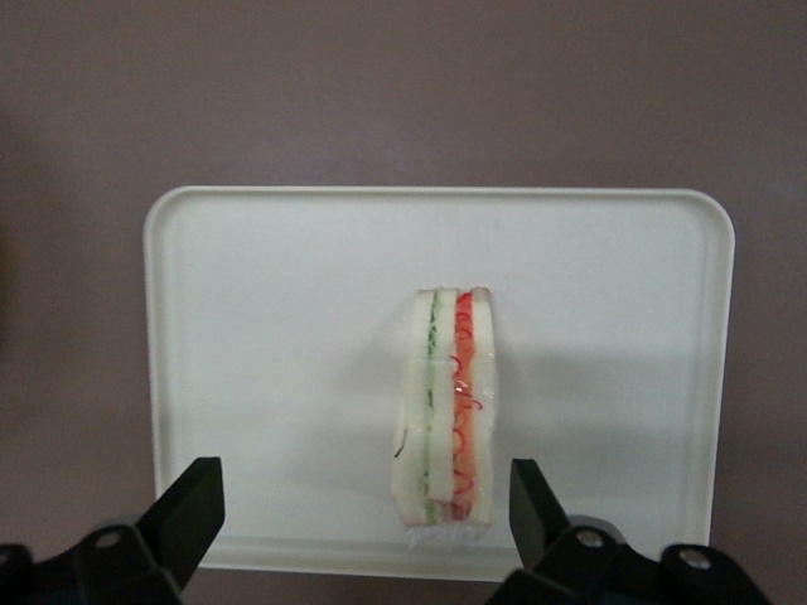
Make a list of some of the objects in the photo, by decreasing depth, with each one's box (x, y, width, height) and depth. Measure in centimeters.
white plastic tray: [145, 188, 589, 393]; 33.2 cm
wrapped sandwich: [392, 287, 105, 256]; 26.6 cm

